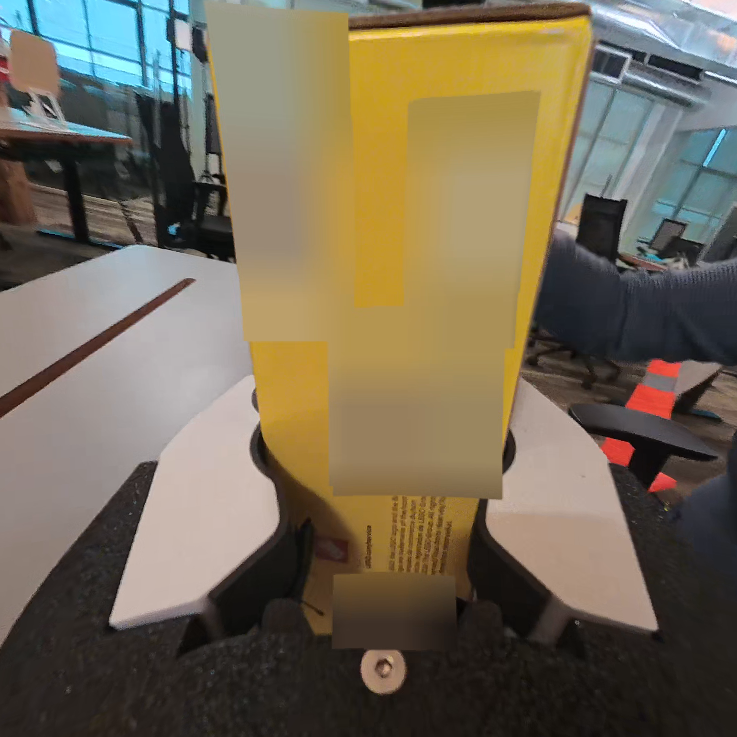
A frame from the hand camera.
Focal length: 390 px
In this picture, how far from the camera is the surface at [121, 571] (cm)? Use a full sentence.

The surface at [121, 571] sits 6.3 cm from the camera.

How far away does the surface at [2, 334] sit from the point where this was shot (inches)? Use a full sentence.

From the lens, the surface at [2, 334] is about 17.7 in away.

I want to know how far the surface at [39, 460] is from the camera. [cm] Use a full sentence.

From where the picture was taken, the surface at [39, 460] is about 30.2 cm away.

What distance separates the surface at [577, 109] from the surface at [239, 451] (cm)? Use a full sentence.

A string stretched from the surface at [577, 109] to the surface at [239, 451] would measure 9.0 cm.

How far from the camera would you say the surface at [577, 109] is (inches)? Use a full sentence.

The estimated depth of the surface at [577, 109] from the camera is 2.4 in.

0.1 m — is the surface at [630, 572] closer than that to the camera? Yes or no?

Yes

